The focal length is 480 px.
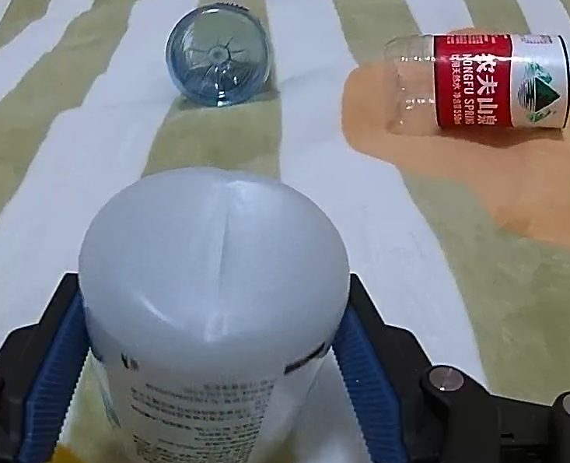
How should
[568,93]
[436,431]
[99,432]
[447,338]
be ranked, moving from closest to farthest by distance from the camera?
[436,431] < [99,432] < [447,338] < [568,93]

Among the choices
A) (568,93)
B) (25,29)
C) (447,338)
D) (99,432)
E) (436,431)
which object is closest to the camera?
(436,431)

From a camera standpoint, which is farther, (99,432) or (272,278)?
(99,432)

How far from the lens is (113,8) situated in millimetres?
469

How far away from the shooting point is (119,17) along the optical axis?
44.7cm

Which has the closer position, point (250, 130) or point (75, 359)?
point (75, 359)

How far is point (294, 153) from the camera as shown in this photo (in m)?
0.261

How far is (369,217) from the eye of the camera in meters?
0.219

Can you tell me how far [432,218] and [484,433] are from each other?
15.9cm

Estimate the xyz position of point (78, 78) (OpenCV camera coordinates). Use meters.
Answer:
(-0.162, -0.120, 0.340)

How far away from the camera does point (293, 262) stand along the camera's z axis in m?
0.092

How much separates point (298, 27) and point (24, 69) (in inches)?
9.83

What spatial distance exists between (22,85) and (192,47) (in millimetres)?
161

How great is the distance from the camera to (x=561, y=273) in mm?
186

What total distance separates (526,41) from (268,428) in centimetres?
27.2

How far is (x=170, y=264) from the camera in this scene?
89mm

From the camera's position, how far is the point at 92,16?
45.8cm

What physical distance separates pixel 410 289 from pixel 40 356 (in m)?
0.142

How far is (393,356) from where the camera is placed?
0.088m

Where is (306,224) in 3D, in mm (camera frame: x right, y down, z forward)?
(4, -1, 98)

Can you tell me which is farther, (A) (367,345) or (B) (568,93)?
(B) (568,93)

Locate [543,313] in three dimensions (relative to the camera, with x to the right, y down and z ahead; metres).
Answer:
(0.104, 0.036, 0.171)

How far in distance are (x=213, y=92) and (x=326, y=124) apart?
74mm
